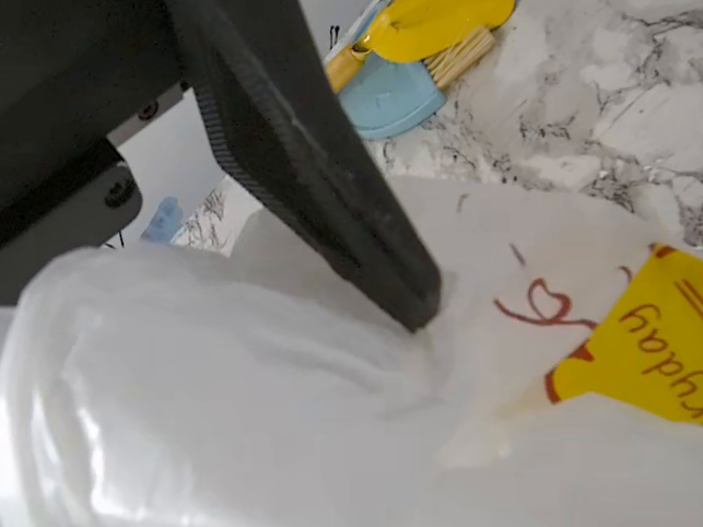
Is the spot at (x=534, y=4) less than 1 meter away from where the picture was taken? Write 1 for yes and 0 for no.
1
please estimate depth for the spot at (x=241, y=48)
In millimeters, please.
118
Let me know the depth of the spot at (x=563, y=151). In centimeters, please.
39.0
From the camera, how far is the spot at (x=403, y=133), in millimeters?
470
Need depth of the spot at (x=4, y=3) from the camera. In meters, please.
0.104
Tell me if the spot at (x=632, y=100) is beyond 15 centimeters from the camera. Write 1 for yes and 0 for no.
1
